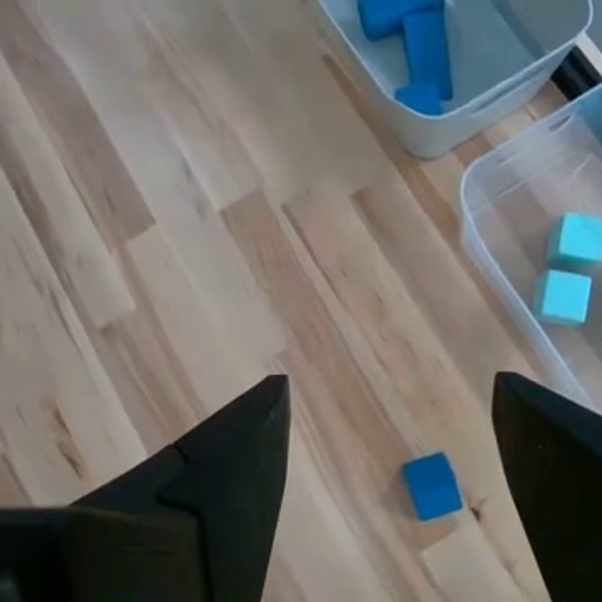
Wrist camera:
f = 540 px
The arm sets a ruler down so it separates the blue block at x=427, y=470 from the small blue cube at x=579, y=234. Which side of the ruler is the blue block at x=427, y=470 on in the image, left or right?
left
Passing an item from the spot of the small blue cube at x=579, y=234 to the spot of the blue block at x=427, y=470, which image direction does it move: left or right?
left
